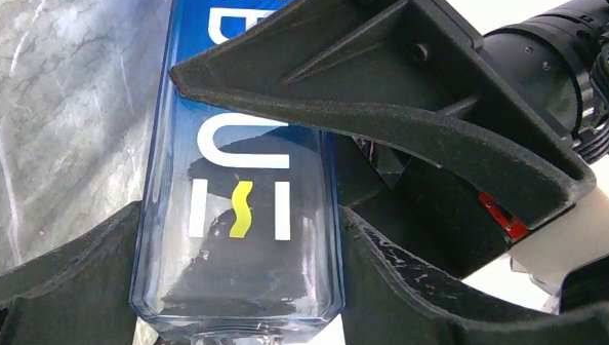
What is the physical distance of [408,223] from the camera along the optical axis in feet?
0.656

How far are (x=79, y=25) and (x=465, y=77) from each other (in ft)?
0.542

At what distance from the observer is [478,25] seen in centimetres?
61.0

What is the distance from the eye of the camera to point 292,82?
5.59 inches

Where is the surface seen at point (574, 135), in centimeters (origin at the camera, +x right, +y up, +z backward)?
(10.6, 1.5, -18.4)

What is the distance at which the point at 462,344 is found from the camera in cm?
5.6

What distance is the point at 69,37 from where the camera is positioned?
0.610 ft

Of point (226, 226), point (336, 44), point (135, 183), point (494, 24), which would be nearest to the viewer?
point (226, 226)

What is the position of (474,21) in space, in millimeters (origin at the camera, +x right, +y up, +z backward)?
(225, 202, -607)

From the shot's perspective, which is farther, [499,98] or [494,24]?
[494,24]

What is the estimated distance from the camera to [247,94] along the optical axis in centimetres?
13.9

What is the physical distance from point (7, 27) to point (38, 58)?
0.65 inches

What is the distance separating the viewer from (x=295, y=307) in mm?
115

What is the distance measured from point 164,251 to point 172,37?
83 mm

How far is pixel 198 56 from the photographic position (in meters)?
0.145

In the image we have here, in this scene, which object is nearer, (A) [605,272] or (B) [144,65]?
(A) [605,272]

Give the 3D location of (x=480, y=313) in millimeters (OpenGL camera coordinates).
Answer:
(25, -20, -66)

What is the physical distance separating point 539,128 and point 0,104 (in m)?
0.182

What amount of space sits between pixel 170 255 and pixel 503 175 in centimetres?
9.3

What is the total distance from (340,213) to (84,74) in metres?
0.140

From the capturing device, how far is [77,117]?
0.633 feet

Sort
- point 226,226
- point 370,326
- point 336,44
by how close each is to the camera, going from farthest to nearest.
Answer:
point 336,44, point 226,226, point 370,326

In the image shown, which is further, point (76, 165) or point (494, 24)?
point (494, 24)
